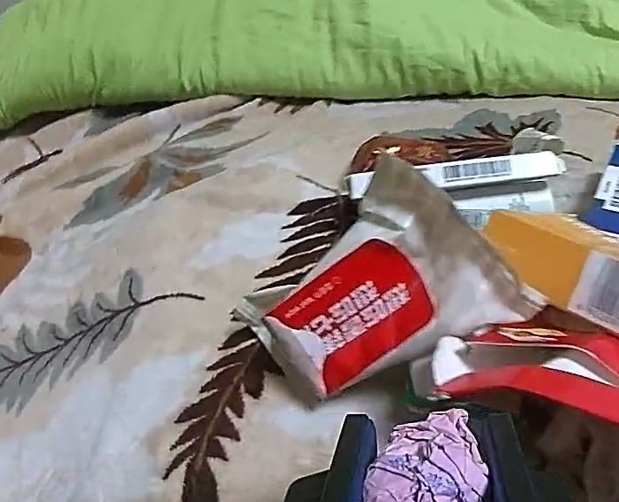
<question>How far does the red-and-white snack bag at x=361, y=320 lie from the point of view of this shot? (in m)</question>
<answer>0.198</answer>
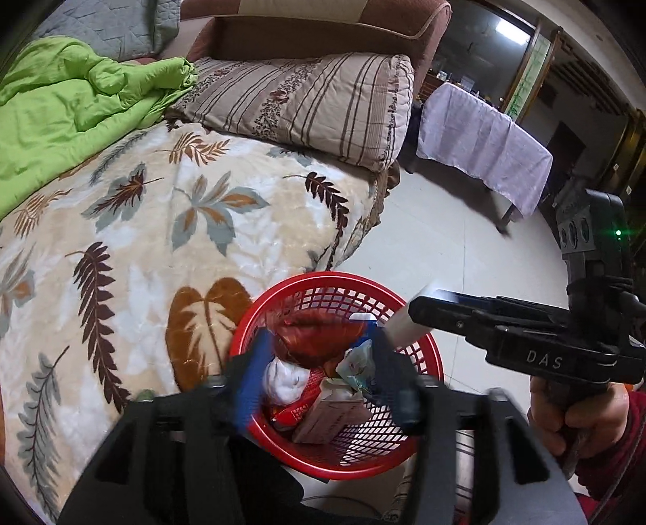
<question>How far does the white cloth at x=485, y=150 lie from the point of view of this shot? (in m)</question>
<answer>1.284</answer>
